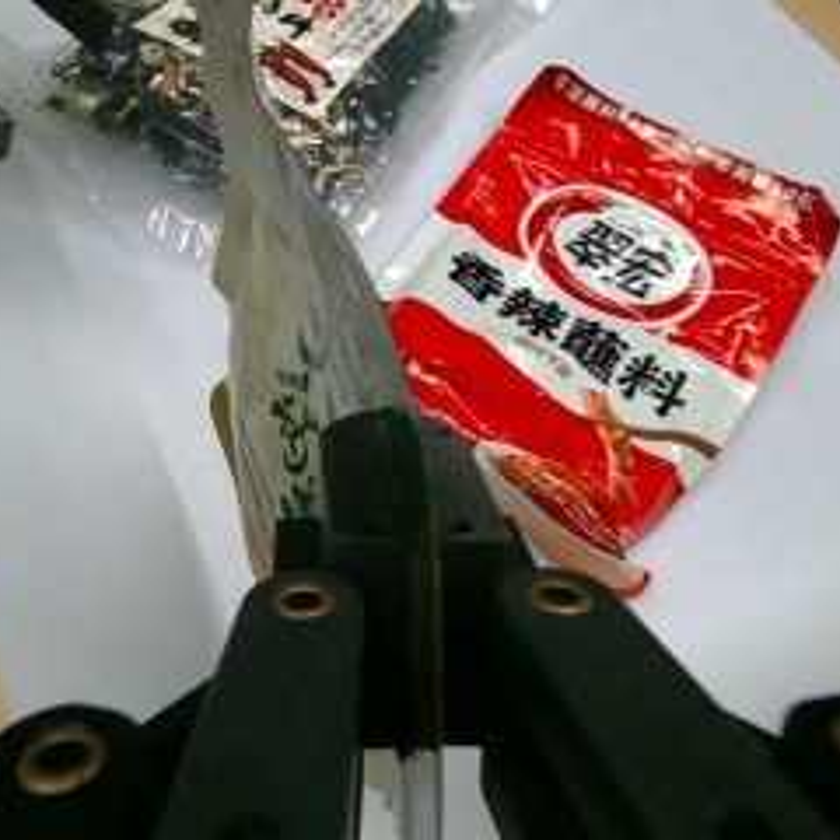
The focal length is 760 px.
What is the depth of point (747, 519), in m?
0.296
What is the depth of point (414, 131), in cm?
36.3
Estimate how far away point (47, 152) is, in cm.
34.7
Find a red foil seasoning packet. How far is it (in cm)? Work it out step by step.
Position in the image: (596, 285)
Edge pixels: (423, 228), (743, 408)
Apparent span = √((743 − 423)² + (408 − 228)²) = 367 px
True span ≈ 15.3 cm
Depth = focal length × true span ÷ apparent span = 760 × 15.3 ÷ 367 = 31.7 cm
